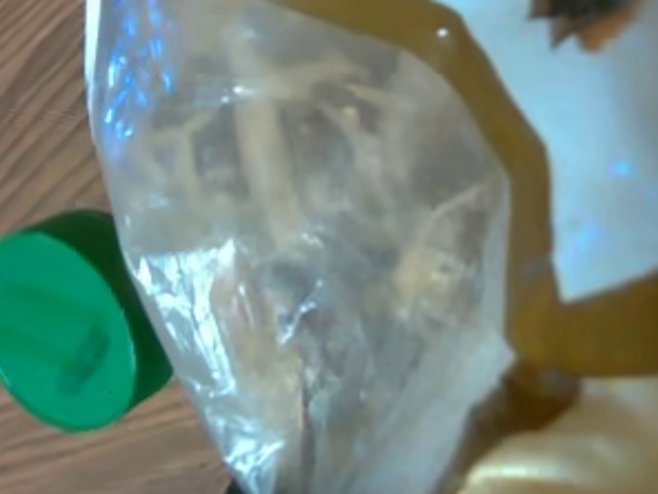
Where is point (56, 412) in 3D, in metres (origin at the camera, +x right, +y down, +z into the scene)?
(-0.086, 0.052, 0.233)

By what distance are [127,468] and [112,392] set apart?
15.0 cm

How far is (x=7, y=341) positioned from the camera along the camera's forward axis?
0.757 ft

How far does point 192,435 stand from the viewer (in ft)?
1.074

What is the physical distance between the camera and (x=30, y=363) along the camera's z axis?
0.755 feet

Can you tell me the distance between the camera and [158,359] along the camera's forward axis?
21.6 centimetres

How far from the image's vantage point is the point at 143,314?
21.0 centimetres

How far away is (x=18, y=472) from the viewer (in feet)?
1.286

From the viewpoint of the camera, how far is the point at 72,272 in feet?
0.690

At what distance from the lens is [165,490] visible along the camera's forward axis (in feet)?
1.137

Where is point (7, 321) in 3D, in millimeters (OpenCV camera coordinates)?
(-100, 23, 228)

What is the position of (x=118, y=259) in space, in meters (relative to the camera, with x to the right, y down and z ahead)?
(-0.060, 0.003, 0.209)

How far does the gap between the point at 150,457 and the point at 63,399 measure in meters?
0.126

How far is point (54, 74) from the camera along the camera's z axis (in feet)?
0.987
